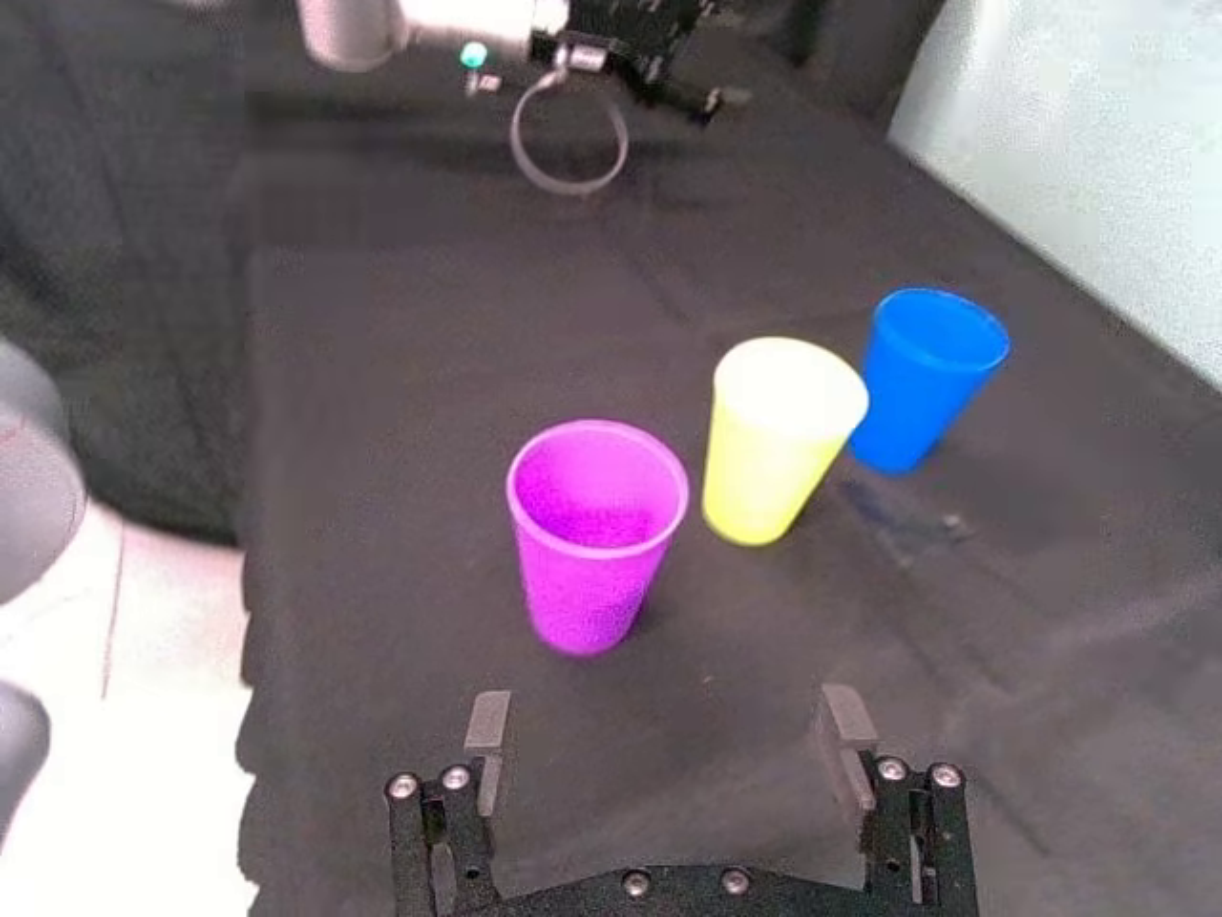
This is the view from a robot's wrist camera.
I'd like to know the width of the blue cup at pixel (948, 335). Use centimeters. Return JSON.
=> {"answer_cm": 5.6}
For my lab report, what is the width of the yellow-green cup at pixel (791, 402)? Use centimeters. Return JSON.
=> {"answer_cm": 5.6}
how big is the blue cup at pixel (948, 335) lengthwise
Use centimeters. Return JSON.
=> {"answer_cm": 9.5}
